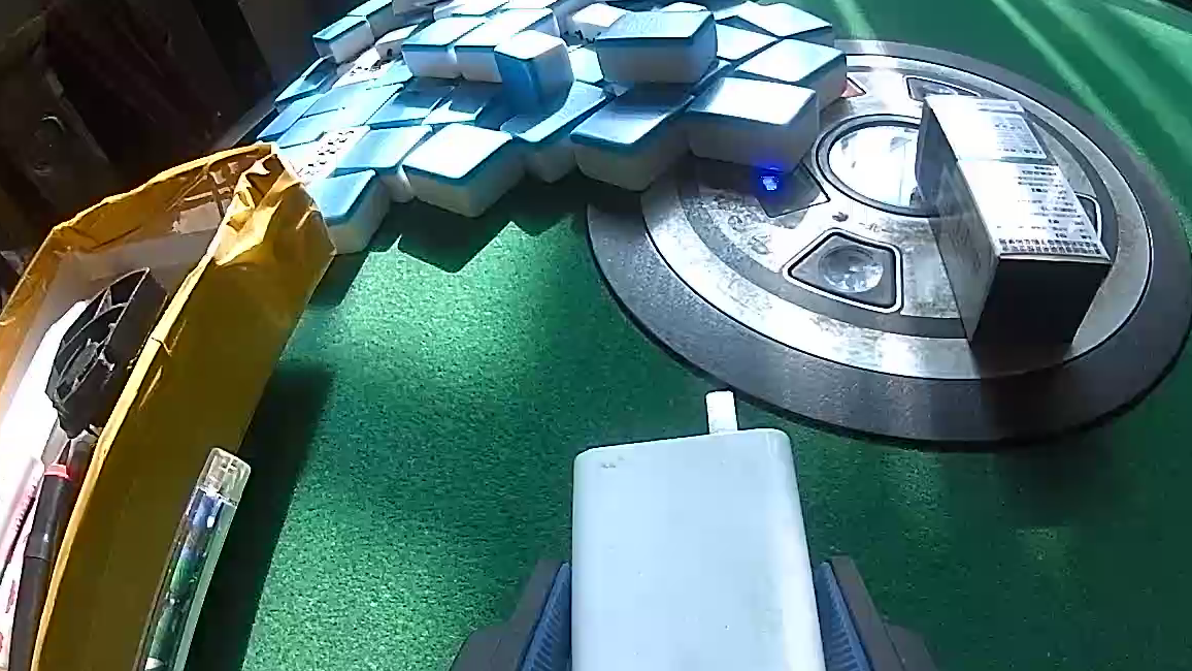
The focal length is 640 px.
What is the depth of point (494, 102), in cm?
23.9
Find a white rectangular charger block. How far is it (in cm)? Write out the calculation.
Position in the image: (692, 618)
Endpoints: (573, 598), (809, 565)
Apparent size = sqrt((809 - 573)**2 + (598 - 565)**2) = 238 px
Real size ~ 4.2 cm
Distance = focal length * real size / apparent size = 640 * 4.2 / 238 = 11.3 cm
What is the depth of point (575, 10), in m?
0.27
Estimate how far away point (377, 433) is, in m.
0.17
